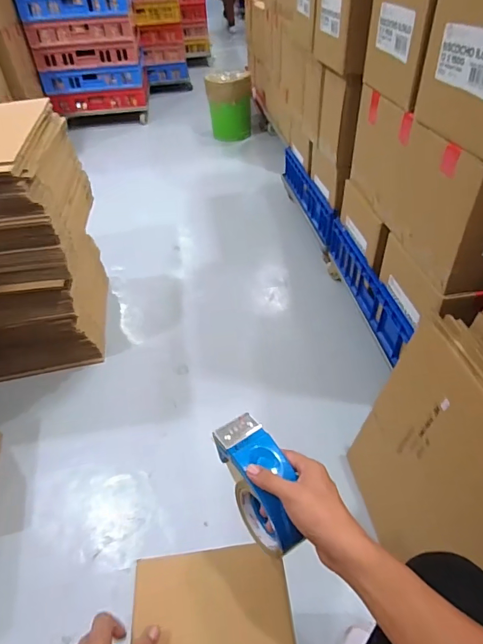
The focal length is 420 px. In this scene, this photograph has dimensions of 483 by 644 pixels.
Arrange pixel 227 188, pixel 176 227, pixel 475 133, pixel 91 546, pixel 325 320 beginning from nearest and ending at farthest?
pixel 475 133
pixel 91 546
pixel 325 320
pixel 176 227
pixel 227 188

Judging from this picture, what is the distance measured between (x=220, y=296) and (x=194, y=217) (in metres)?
0.607

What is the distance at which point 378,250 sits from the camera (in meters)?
1.188

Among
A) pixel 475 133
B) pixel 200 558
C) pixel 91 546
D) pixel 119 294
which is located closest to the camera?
pixel 200 558

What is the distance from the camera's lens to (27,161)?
1001 millimetres

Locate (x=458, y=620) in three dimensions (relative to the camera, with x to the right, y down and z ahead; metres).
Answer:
(0.184, 0.252, 0.360)

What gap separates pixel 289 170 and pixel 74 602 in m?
1.734

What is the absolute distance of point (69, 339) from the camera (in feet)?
4.384

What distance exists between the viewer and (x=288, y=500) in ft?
1.487

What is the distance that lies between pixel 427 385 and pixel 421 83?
619 mm

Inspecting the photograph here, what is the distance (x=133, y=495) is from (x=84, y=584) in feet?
0.683

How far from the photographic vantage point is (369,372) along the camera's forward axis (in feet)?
3.674

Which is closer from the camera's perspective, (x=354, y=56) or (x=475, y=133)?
(x=475, y=133)

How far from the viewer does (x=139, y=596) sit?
55.2 cm

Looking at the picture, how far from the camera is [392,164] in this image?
3.453 ft

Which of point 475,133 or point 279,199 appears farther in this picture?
point 279,199

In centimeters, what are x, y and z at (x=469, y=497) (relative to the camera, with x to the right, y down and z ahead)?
(36.2, 27.8, 67.3)

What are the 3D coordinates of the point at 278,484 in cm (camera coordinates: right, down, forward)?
(4.0, 17.7, 46.3)

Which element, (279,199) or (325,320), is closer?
(325,320)

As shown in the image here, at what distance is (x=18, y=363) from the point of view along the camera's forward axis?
1.305m

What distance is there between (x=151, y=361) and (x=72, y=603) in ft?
2.220

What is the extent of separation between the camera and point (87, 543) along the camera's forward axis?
3.161 ft

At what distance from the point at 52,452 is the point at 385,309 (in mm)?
991
